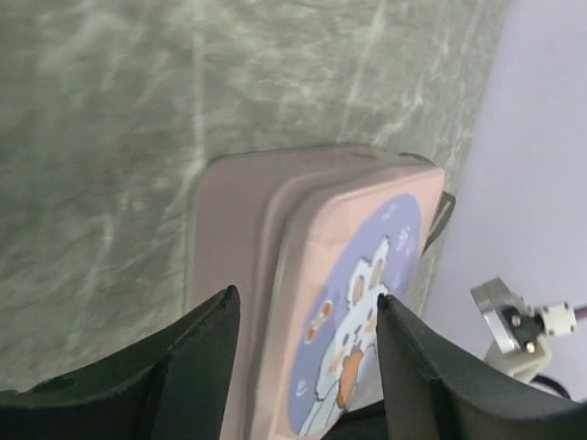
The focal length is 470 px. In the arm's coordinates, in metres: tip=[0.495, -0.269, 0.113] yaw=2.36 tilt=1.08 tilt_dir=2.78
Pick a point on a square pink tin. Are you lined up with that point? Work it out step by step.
Square pink tin: at (315, 230)
Where the gripper would land if it went straight down: (114, 230)
Error right in the picture ≈ 0.045 m
Error up in the picture ≈ -0.002 m
Picture right, in the arm's axes = (cos(yaw), sin(yaw)) = (cos(2.36), sin(2.36)) = (-0.710, 0.704)
Picture up, in the arm's axes = (-sin(yaw), cos(yaw)) = (-0.704, -0.710)
Move = error right × picture right + error up × picture up = 0.045 × (-0.710, 0.704) + (-0.002) × (-0.704, -0.710) = (-0.031, 0.033) m
New position = tip + move = (0.495, -0.269) + (-0.031, 0.033) = (0.464, -0.236) m
Distance to move = √((-0.031)² + 0.033²) = 0.045 m
Lined up (within 0.02 m)? 0.045 ≥ 0.02, so no
